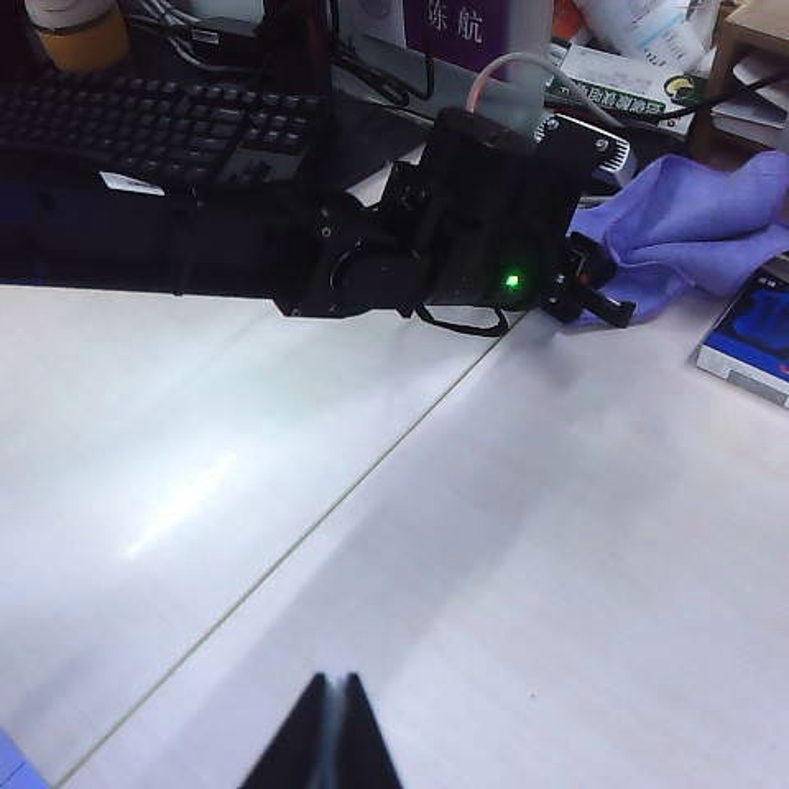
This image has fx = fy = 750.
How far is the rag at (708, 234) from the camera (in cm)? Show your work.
True span ≈ 11.9 cm
Edges: (673, 155), (734, 292)
Apparent span = sqrt((734 - 673)^2 + (292 - 155)^2) = 150 px
Distance from the camera = focal length * true span / apparent span = 750 * 11.9 / 150 = 59.5 cm
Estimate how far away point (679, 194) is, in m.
0.565
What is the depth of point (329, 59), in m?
0.710
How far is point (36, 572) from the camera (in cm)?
45.6
